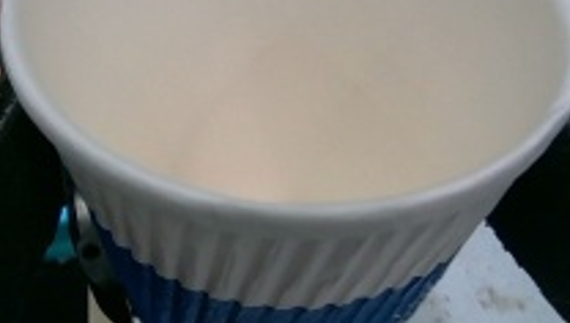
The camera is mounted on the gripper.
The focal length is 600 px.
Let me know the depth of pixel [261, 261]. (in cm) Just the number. 6.5
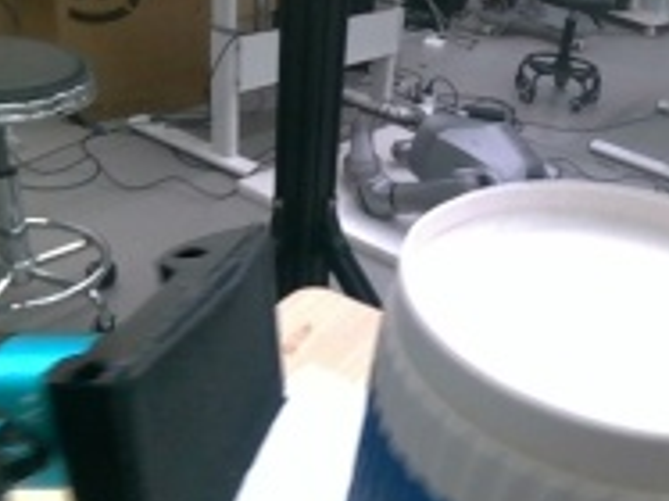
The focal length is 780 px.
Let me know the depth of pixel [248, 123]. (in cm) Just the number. 254.0
